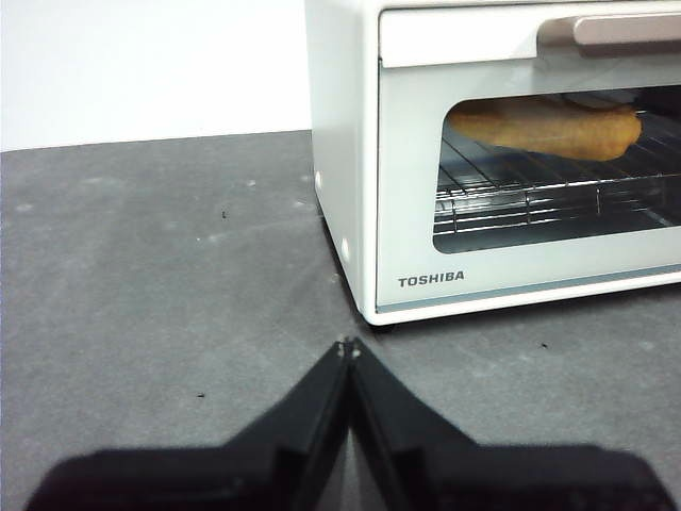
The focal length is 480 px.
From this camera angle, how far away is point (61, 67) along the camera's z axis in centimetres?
63.0

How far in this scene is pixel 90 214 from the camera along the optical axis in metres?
0.496

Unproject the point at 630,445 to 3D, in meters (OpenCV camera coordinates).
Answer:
(0.145, 0.098, 0.250)

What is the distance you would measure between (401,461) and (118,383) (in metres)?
0.277

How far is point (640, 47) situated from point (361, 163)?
132 millimetres

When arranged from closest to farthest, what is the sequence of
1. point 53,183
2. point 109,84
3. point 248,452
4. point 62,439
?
point 248,452 → point 62,439 → point 53,183 → point 109,84

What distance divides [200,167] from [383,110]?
1.404ft

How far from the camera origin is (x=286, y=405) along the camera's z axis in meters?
0.092

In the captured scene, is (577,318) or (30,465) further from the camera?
(577,318)

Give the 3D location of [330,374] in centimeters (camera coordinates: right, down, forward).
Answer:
(-0.4, 2.6, 10.5)

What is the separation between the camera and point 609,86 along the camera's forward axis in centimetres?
24.4

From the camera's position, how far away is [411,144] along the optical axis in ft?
0.785

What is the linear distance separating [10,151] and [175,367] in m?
0.554

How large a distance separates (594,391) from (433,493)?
272 millimetres

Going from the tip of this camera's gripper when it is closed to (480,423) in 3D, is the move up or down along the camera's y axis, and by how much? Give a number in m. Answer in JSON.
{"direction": "down", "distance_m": 0.061}

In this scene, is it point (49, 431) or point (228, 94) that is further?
point (228, 94)

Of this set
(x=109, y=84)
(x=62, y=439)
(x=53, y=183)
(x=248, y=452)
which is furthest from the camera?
(x=109, y=84)

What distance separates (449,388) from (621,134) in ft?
0.571

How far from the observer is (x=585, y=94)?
25.2 cm

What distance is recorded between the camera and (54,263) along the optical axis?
41.5cm

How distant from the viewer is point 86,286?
15.14 inches

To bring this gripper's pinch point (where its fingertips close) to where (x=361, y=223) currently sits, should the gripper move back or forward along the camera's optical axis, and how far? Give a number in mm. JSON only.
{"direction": "forward", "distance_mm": 139}

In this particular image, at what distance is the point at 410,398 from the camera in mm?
94

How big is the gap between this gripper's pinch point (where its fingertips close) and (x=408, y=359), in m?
0.190

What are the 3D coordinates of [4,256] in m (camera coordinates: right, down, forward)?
(-0.303, 0.000, 0.427)

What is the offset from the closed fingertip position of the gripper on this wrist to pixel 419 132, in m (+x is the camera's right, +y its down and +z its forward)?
(0.034, -0.090, 0.114)

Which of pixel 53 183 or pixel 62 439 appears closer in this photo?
pixel 62 439
